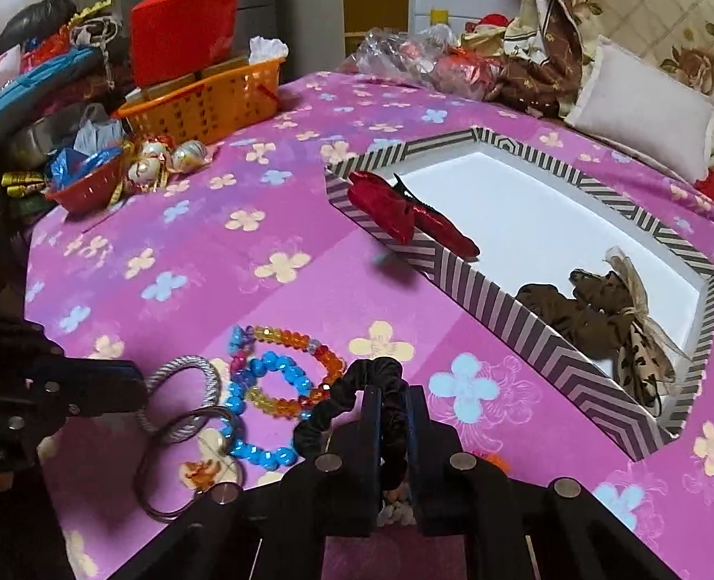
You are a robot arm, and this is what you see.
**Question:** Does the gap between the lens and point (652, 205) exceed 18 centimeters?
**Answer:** Yes.

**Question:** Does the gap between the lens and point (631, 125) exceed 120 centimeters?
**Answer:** No.

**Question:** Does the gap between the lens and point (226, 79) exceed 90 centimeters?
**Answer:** No.

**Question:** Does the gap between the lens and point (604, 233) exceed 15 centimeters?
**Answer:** Yes.

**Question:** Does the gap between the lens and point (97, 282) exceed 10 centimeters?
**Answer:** Yes.

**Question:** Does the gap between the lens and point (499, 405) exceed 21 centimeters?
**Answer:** No.

